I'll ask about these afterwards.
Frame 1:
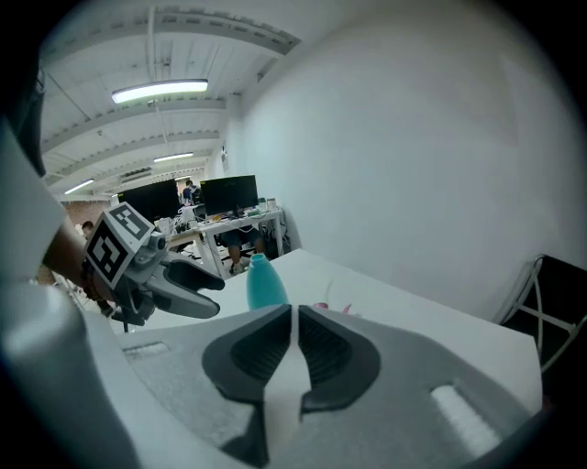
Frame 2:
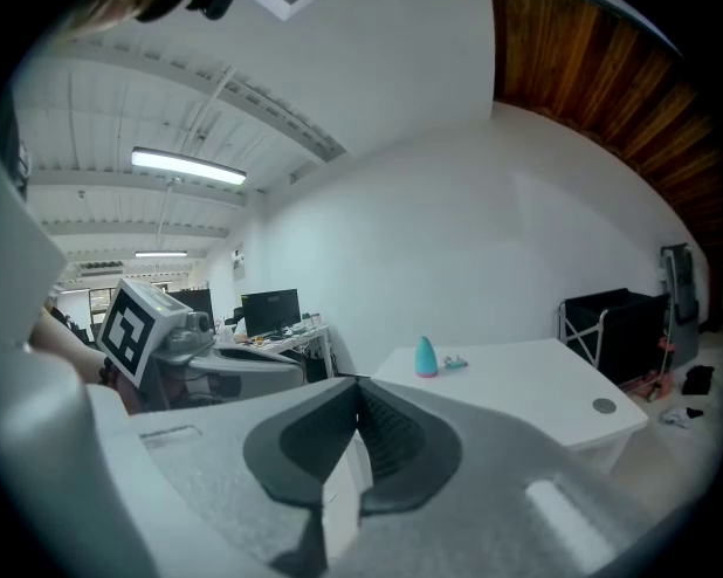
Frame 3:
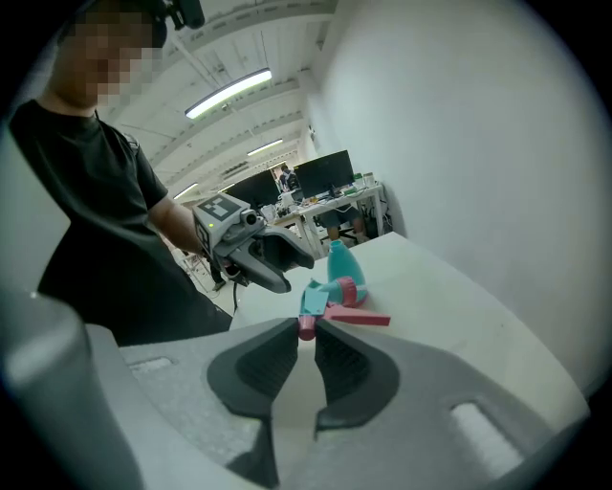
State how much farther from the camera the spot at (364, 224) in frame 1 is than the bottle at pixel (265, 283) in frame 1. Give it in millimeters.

The gap is 799 mm.

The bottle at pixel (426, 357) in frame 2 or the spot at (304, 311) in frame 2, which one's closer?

The bottle at pixel (426, 357) in frame 2, by the look of it.

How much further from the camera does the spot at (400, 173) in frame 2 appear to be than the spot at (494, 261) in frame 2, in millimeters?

It's 285 mm farther away.

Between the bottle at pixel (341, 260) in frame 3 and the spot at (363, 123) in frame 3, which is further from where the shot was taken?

It would be the spot at (363, 123) in frame 3.

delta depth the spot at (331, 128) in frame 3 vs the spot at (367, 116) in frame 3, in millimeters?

The spot at (331, 128) in frame 3 is 856 mm farther back.

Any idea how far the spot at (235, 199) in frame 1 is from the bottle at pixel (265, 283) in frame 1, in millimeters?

About 1439 mm.

